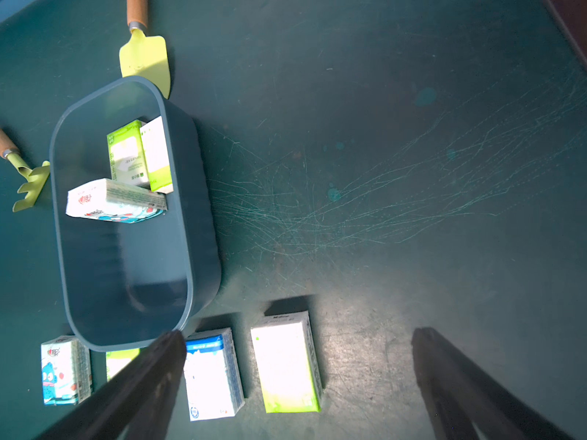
### Compute the depth of pixel 32,63 in camera coordinates.
A) 38.8 cm
B) 18.3 cm
A

### Pixel 93,390 closer than 20 cm to the lens?
A) No
B) Yes
A

### Pixel 116,166 and pixel 340,266: which is further from the camera?
A) pixel 340,266
B) pixel 116,166
B

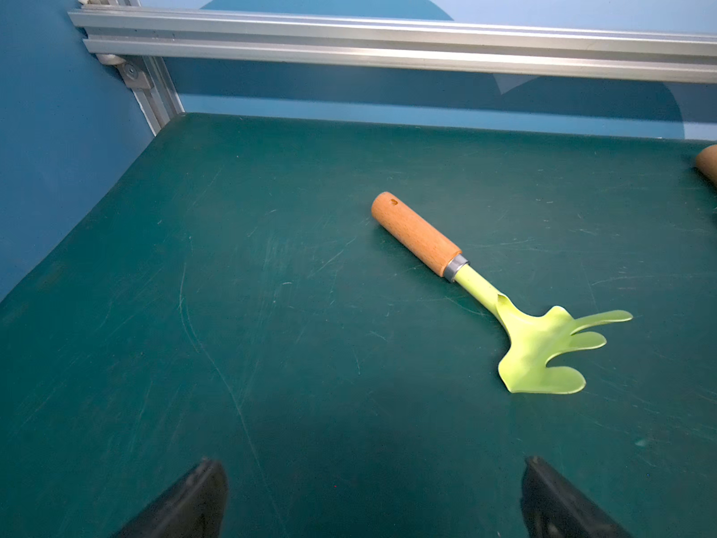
### Compute the depth of pixel 237,444 in camera coordinates.
A) 7.8 cm
B) 14.8 cm
C) 28.2 cm
D) 53.6 cm
B

### Pixel 330,470 closer than 6.3 cm to the lens?
A) No
B) Yes
A

### Pixel 470,393 and pixel 109,162: which is further from the camera?
A) pixel 109,162
B) pixel 470,393
A

